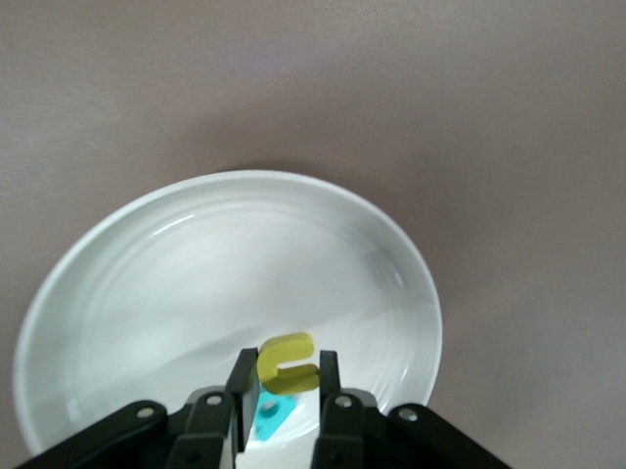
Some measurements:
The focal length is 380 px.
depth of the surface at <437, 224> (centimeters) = 21.5
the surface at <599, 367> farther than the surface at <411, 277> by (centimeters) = 8.1
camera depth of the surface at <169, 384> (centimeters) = 19.3
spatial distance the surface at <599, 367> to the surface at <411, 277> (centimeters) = 19.5
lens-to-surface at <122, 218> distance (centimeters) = 15.5
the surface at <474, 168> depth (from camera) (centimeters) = 21.2
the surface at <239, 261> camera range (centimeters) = 18.7
